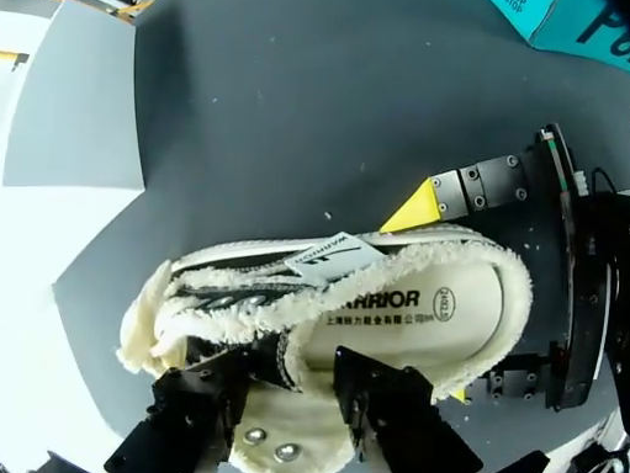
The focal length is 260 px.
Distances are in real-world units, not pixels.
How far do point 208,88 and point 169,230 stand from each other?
0.423ft

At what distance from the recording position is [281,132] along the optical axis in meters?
0.17

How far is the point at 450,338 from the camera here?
11.6 cm

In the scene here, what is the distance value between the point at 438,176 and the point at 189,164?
181 millimetres

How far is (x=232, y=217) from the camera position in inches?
7.09

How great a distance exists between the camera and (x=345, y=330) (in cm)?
12.9

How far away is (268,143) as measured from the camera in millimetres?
170

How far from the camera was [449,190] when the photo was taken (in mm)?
104

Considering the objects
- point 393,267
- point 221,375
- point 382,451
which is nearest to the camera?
point 382,451

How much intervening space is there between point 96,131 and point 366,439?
0.27 meters

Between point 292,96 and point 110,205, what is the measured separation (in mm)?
192

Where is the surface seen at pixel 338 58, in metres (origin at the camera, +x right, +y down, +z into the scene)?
(0.019, -0.126, 0.152)

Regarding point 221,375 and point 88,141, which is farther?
point 88,141

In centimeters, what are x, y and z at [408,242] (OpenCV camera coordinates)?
(4.5, 0.2, 11.8)

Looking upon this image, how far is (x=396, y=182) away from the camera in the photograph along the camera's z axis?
148 mm

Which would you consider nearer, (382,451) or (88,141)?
(382,451)

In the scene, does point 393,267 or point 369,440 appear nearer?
point 369,440

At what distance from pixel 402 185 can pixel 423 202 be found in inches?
1.44

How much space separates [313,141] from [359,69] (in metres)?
0.06

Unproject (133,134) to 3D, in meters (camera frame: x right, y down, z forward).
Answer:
(-0.176, -0.107, 0.199)

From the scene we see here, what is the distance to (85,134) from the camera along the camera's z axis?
0.14 meters

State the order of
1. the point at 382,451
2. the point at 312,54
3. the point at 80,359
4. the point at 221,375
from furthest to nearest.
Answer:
the point at 80,359
the point at 312,54
the point at 221,375
the point at 382,451

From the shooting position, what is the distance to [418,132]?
0.14 metres
